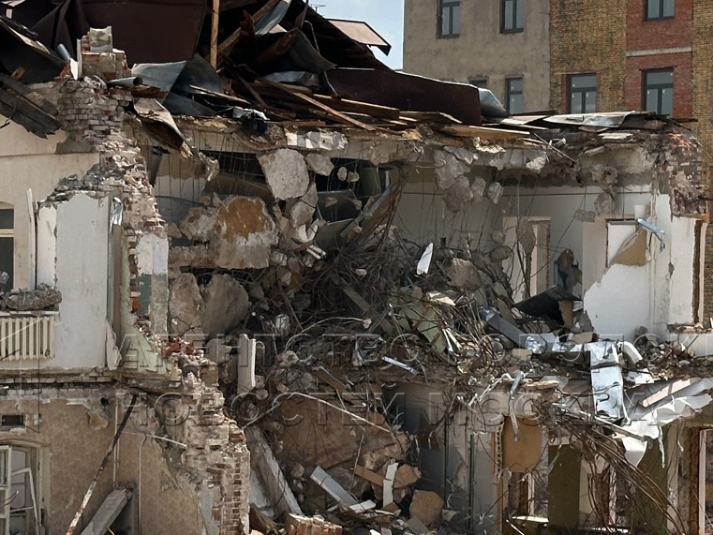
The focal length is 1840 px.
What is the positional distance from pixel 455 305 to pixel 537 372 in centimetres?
175

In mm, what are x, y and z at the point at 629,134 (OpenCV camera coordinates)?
(3700, -1799, 25187)

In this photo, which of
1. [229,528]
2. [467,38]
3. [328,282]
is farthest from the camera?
[467,38]

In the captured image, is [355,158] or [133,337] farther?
[355,158]

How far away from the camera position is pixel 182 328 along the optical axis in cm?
2163

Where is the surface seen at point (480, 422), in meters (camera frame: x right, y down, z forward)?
(1.49, 1.86, 22.04)

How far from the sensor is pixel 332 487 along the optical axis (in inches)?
846

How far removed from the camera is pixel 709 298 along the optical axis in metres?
44.9

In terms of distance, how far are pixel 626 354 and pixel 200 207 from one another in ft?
18.7

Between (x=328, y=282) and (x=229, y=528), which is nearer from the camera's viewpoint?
(x=229, y=528)

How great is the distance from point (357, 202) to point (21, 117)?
16.5 feet

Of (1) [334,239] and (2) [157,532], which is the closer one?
(2) [157,532]

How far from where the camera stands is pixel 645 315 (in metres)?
24.8

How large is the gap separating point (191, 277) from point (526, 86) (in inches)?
1104

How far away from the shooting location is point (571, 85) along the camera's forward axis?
158 feet

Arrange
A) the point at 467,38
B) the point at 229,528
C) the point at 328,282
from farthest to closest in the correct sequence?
1. the point at 467,38
2. the point at 328,282
3. the point at 229,528

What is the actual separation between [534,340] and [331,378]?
3090mm

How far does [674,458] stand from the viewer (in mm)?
24283

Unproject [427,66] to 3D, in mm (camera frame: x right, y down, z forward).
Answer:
(1946, -5482, 50842)

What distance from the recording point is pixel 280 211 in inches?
896

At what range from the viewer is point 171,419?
1982 cm

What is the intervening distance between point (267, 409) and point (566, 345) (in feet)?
14.3

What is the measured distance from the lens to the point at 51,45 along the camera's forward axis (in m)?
22.3
